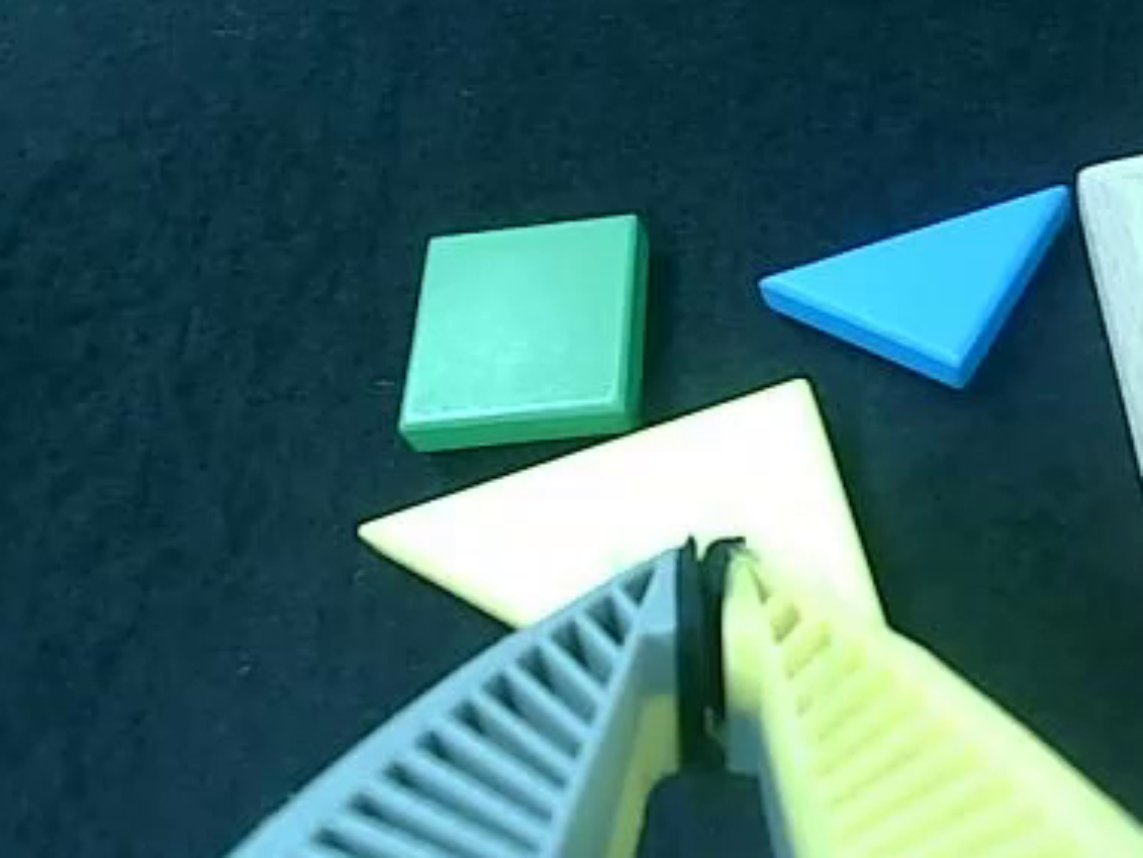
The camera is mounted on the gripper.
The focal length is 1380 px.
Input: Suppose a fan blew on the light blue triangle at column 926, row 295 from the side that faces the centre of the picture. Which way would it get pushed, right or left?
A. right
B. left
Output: A
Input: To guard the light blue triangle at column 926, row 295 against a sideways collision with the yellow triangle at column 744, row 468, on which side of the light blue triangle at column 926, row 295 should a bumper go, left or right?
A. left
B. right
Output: A
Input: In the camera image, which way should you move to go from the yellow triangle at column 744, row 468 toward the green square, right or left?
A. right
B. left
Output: B
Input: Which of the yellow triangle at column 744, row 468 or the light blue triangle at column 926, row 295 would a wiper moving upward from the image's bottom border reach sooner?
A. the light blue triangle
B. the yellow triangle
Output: B
